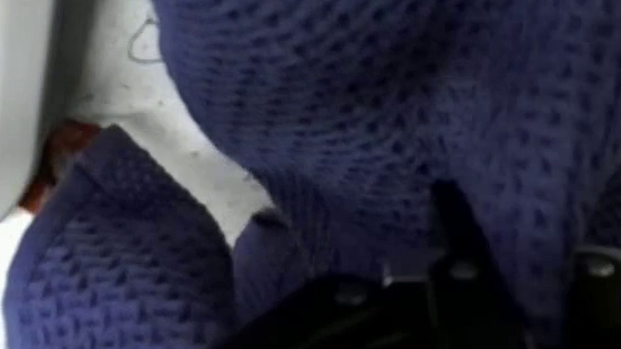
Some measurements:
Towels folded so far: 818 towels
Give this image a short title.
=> Gripper over textured purple fabric
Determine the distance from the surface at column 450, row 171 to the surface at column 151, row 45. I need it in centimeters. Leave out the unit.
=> 7.8
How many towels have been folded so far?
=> 818 towels
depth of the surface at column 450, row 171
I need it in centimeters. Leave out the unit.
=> 14.9
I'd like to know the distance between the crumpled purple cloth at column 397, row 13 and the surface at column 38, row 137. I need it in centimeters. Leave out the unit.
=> 9.0
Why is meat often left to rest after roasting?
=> Resting lets the juices settle back into the meat, so less runs out when it is cut.
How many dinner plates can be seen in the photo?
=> None
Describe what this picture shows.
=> A black gripper is up close to a bunched-up purple cloth with a woven texture, lying on a white surface with a reddish-brown object at the left.
